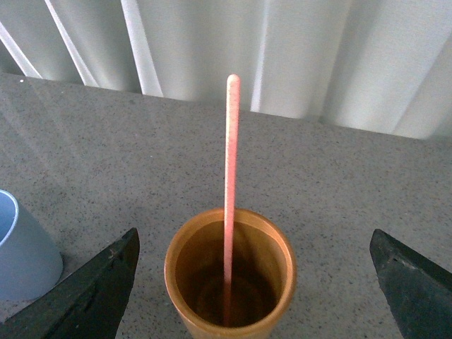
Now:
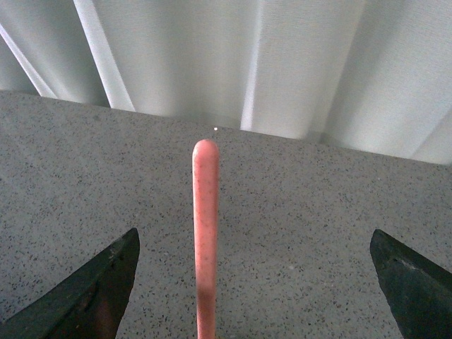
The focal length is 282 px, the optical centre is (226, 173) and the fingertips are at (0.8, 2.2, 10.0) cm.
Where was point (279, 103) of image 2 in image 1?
[282, 86]
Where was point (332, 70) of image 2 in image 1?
[327, 57]
